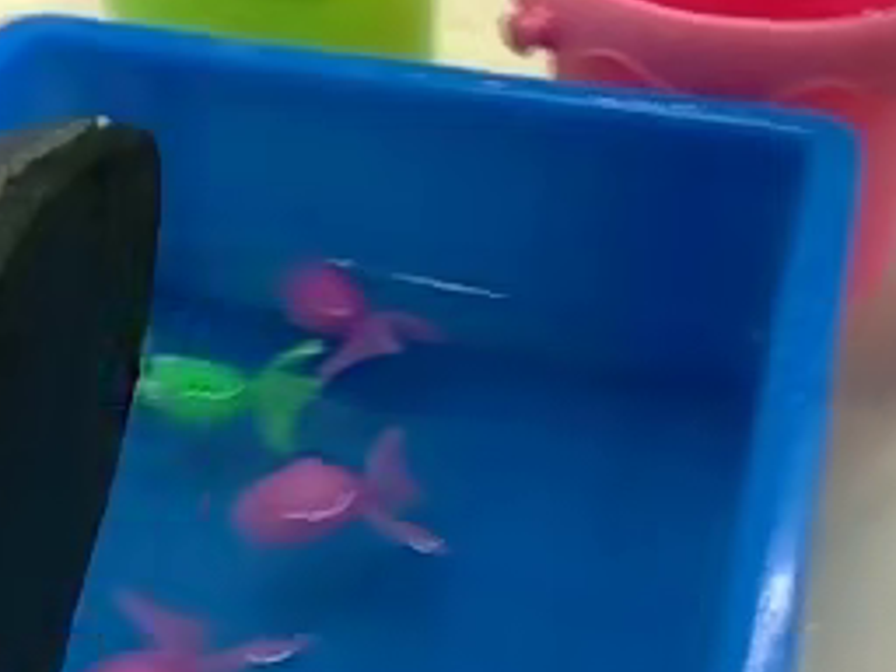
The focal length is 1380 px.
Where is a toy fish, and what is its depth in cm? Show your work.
Location: (323, 302)
Opposite edges: (341, 267), (375, 356)
Apparent span = √((375 − 341)² + (356 − 267)²) = 95 px
Physical span ≈ 2.1 cm
Distance = focal length × physical span ÷ apparent span = 1380 × 2.1 ÷ 95 = 30.5 cm
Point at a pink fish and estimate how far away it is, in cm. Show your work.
Location: (309, 495)
Opposite edges: (257, 543), (417, 490)
Apparent span = √((417 − 257)² + (543 − 490)²) = 169 px
Physical span ≈ 3.3 cm
Distance = focal length × physical span ÷ apparent span = 1380 × 3.3 ÷ 169 = 26.9 cm
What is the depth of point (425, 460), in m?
0.287
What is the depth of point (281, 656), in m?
0.248
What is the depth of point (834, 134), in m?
0.276
